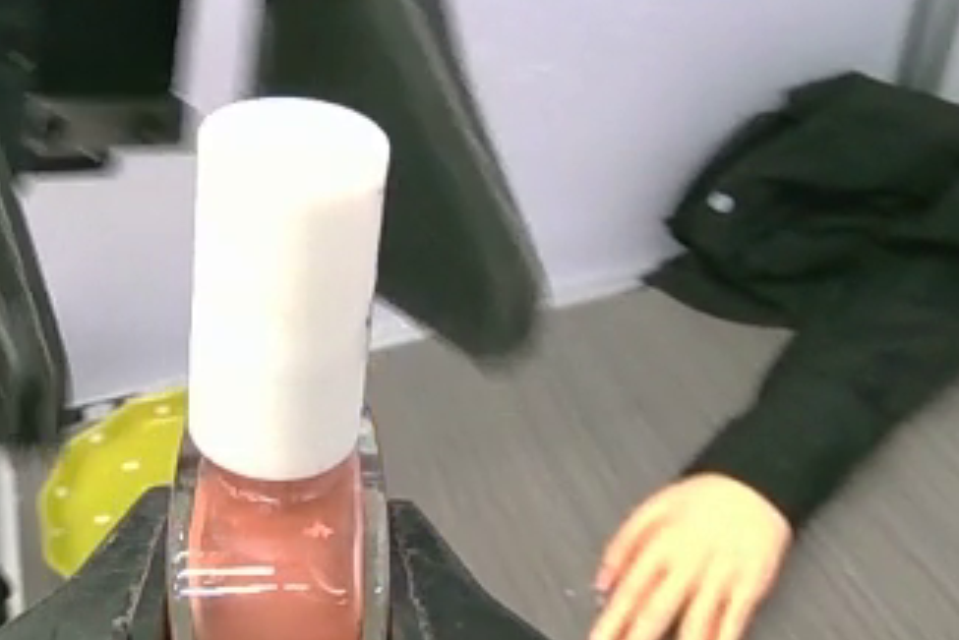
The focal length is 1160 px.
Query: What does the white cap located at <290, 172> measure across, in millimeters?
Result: 15 mm
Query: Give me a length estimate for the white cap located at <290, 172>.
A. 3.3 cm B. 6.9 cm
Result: A
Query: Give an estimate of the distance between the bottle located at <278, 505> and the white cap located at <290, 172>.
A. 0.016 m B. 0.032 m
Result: B
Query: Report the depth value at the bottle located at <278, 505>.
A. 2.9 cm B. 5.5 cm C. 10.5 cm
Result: C
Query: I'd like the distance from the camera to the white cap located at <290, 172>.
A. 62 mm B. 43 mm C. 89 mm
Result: C
